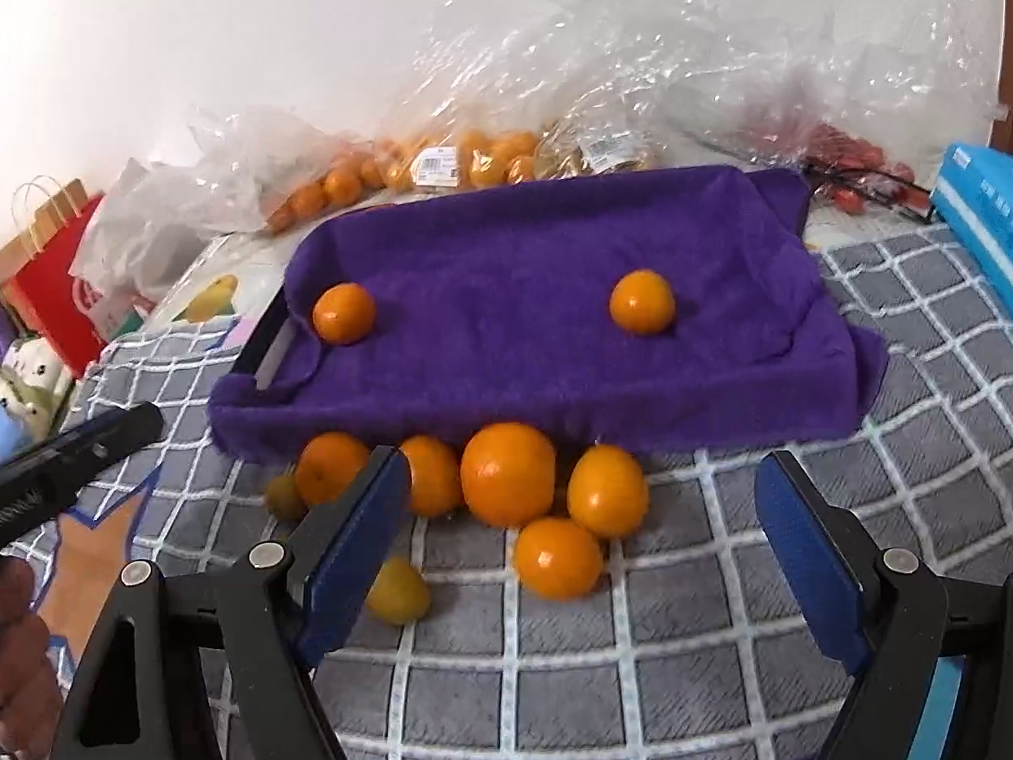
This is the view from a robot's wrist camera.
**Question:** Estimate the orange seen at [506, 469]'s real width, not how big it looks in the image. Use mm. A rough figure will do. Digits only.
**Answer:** 37

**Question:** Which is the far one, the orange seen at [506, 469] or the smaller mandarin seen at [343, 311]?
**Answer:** smaller mandarin

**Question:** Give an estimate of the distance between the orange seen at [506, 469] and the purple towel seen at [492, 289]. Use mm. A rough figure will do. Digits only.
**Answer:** 160

